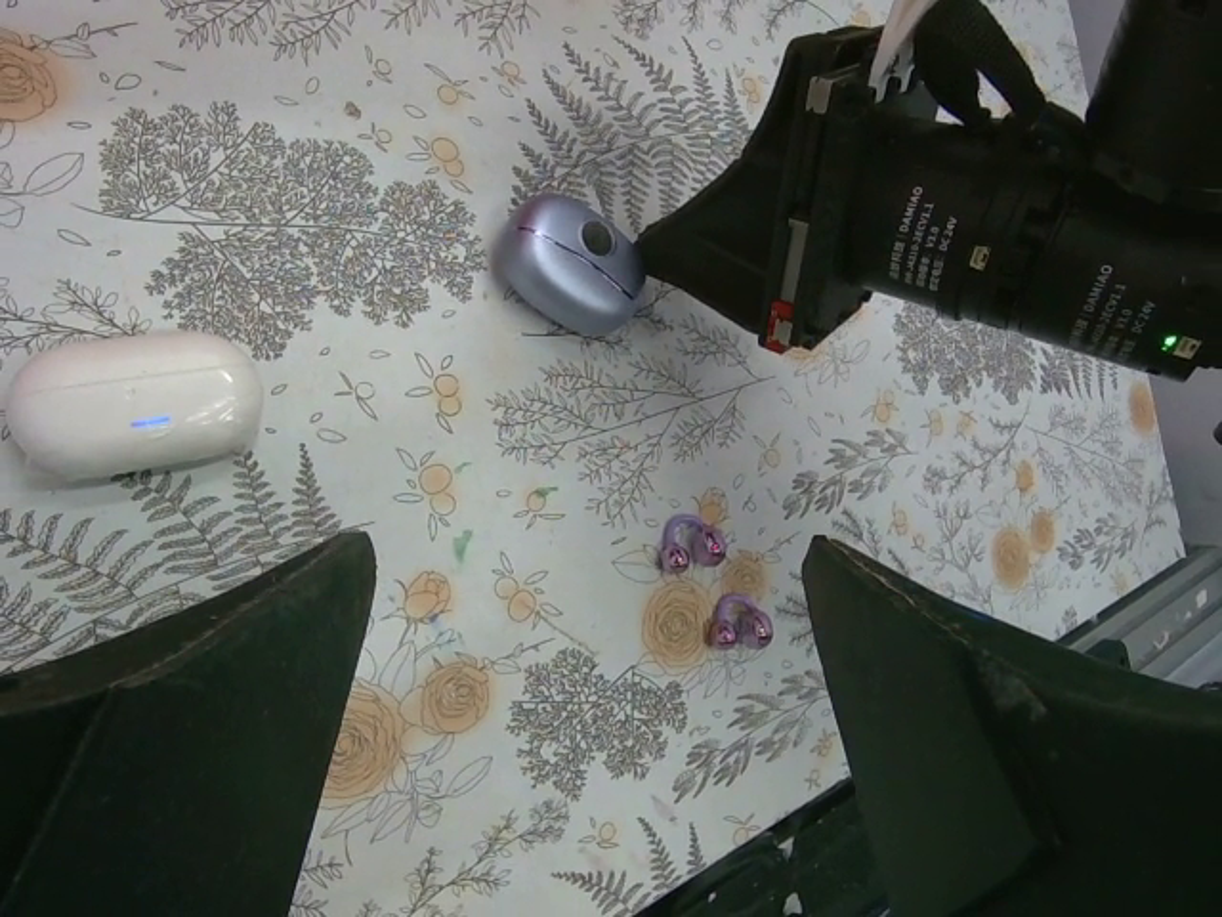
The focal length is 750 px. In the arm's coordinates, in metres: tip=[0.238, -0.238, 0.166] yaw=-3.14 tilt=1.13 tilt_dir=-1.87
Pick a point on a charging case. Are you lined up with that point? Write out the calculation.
Charging case: pixel (100, 409)
Spot straight below the gripper: (377, 569)
Offset right in the picture ≈ -0.089 m
Offset up in the picture ≈ 0.043 m
Picture right, in the arm's axes = (cos(yaw), sin(yaw)) = (cos(-3.14), sin(-3.14)) = (-1.000, -0.002)
Picture up, in the arm's axes = (-sin(yaw), cos(yaw)) = (0.002, -1.000)
Move = offset right · picture right + offset up · picture up = -0.089 · (-1.000, -0.002) + 0.043 · (0.002, -1.000) = (0.089, -0.043) m
Target = tip + move = (0.238, -0.238) + (0.089, -0.043) = (0.327, -0.281) m
Distance to move = √(0.089² + (-0.043)²) = 0.099 m
Lined up (within 0.02 m)? 0.099 ≥ 0.02, so no
